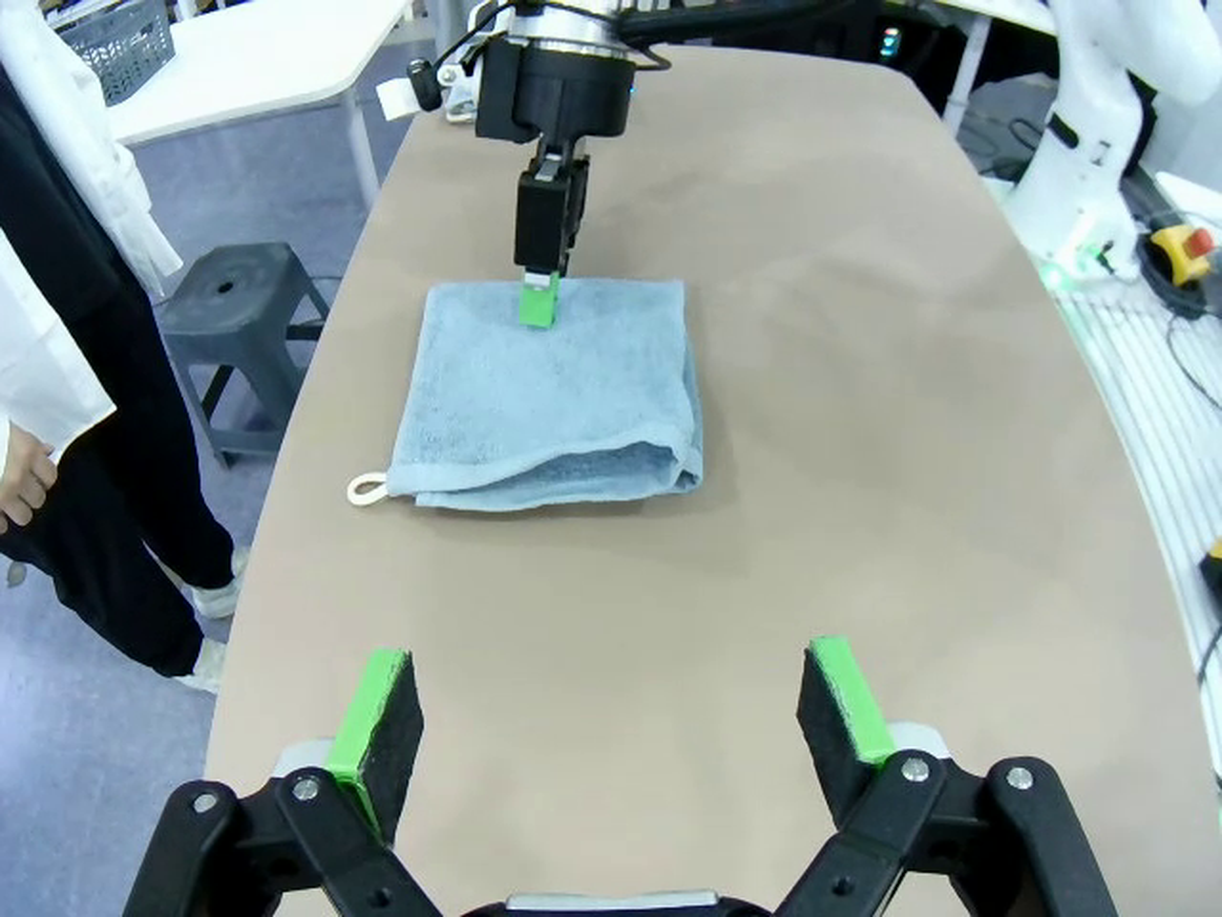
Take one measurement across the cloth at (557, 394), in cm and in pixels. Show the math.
Actual size ≈ 18.4 cm
Opposite edges: (408, 400), (696, 390)
Size in the image = √((696 − 408)² + (400 − 390)²) = 288 px
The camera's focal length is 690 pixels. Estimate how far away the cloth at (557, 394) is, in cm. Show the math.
Depth = focal length × actual size / size in the image = 690 × 18.4 / 288 = 44.1 cm
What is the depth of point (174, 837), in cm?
7.5
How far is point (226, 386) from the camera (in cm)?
156.0
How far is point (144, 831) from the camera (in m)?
1.002
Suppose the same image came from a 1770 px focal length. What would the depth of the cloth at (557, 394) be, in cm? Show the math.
Depth = focal length × actual size / size in the image = 1770 × 18.4 / 288 = 113.1 cm
